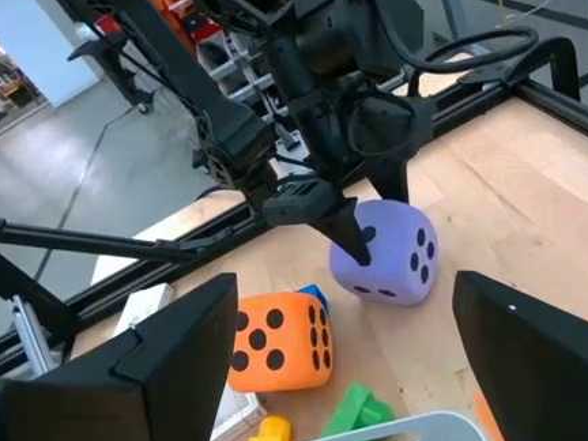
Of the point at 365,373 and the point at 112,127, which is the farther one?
the point at 112,127

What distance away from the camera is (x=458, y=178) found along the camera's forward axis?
521 mm

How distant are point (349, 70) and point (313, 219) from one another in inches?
4.45

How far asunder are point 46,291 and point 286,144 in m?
0.422

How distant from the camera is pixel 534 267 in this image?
393 millimetres

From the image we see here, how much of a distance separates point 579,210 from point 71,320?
676 mm

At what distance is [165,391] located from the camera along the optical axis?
0.213ft

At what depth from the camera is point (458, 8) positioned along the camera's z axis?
2.383 m

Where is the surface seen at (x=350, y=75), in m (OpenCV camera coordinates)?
(0.042, -0.107, 0.323)

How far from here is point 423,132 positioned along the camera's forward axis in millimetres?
357

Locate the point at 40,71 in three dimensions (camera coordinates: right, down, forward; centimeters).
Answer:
(-286.7, -168.4, 495.7)

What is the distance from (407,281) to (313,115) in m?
0.161

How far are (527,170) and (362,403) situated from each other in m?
0.313

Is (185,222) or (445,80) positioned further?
(185,222)

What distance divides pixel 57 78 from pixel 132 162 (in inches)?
92.96

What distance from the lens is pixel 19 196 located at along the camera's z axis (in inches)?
167.09

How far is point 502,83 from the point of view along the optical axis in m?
0.575

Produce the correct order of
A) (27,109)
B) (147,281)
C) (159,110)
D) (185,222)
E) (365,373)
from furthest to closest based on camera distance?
(27,109), (159,110), (185,222), (147,281), (365,373)

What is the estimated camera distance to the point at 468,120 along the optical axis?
58.9 centimetres

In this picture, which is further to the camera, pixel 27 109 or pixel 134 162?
pixel 27 109

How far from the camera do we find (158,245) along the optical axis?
24.40 inches

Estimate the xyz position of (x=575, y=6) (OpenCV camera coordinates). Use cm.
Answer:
(148.5, -113.3, 226.1)

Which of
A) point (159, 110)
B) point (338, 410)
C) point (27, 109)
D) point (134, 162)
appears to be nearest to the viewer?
point (338, 410)
